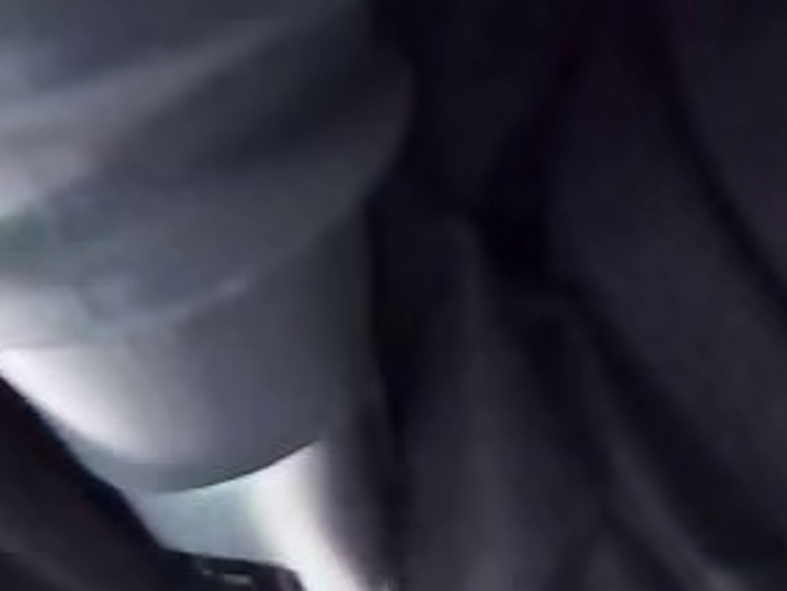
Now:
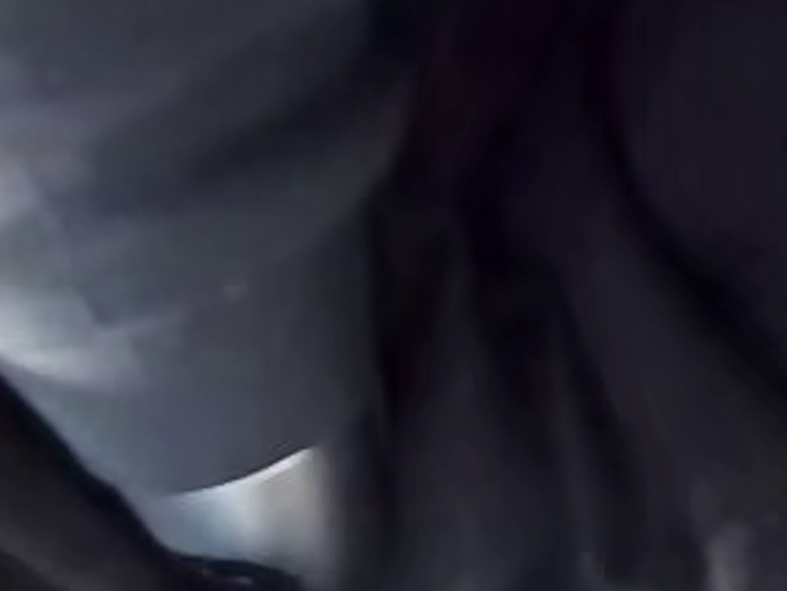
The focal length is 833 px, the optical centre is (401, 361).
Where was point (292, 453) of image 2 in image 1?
on the gripper
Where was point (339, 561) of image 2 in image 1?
on the gripper
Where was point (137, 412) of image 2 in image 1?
on the gripper
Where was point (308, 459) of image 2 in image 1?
on the gripper
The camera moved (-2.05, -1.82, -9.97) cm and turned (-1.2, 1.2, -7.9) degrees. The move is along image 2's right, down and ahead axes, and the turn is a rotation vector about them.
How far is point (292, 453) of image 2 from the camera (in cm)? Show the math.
Same point in image 1: it moves with the camera, so can't triangulate
Depth: about 6.6 cm
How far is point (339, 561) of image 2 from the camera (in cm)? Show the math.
Same point in image 1: it moves with the camera, so can't triangulate
Depth: about 7.4 cm
